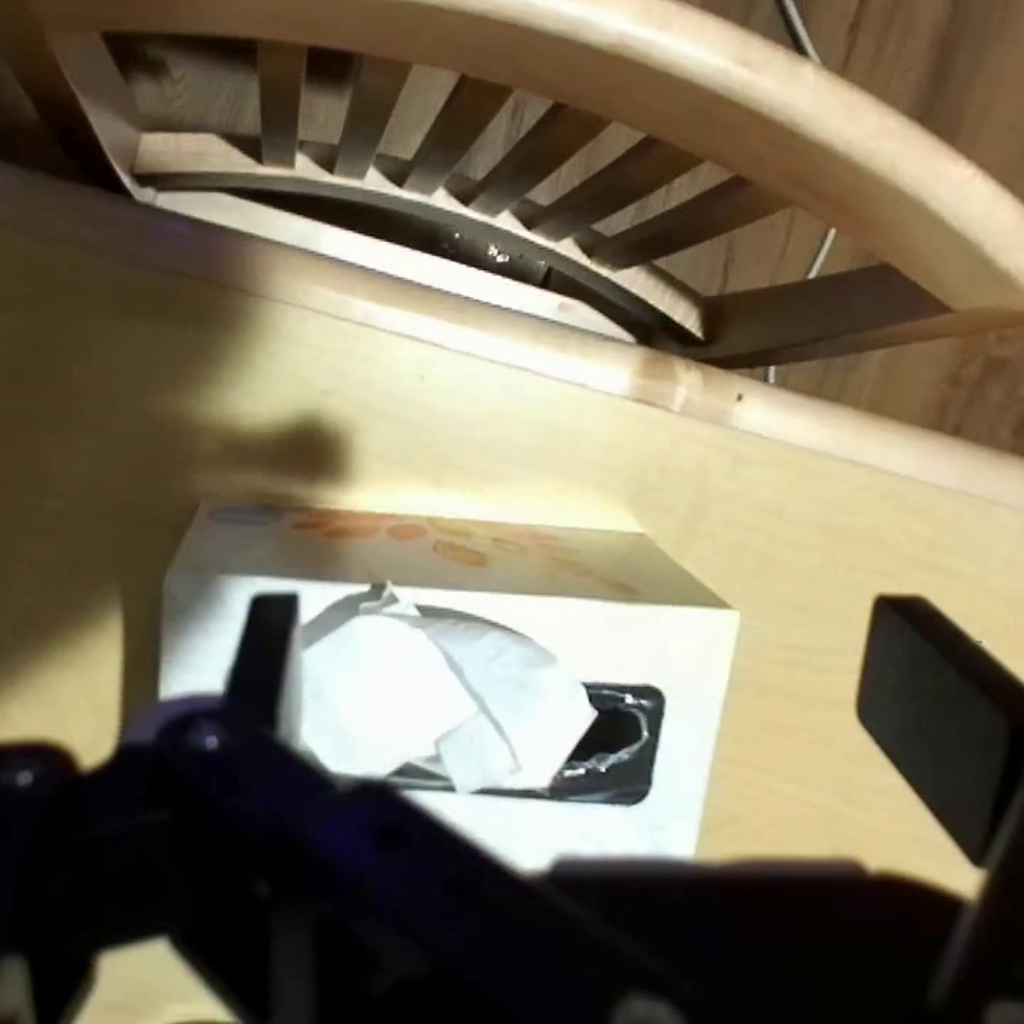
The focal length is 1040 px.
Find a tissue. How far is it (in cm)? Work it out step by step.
Pixel: (435, 691)
Edge pixels: (434, 768), (457, 612)
Size in pixels = √((457 - 434)² + (768 - 612)²) = 158 px
Actual size ≈ 6.0 cm
Depth = focal length × actual size / size in pixels = 1040 × 6.0 / 158 = 39.5 cm
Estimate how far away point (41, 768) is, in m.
0.107
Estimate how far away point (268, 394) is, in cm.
49.9
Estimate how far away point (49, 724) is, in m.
0.531
